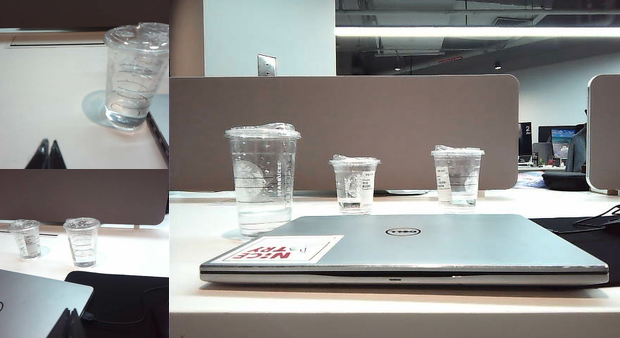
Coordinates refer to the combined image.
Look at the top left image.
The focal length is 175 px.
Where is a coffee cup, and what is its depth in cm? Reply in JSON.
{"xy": [139, 73], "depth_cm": 22.2}
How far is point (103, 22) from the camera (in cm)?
67.0
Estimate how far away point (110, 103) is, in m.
0.275
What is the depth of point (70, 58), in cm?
50.9
